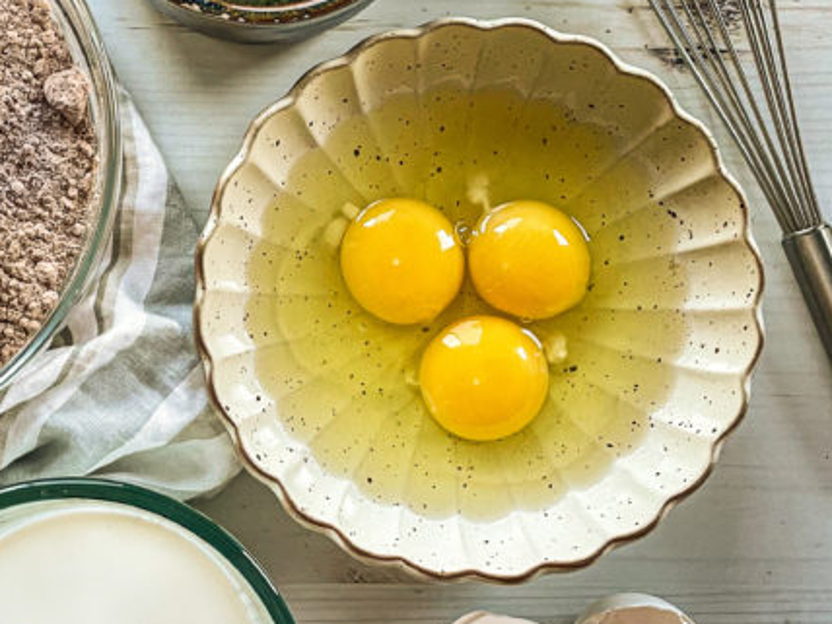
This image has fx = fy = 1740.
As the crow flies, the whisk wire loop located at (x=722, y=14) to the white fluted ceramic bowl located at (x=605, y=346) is 110 mm.
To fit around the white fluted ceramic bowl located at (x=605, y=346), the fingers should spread 165 mm.
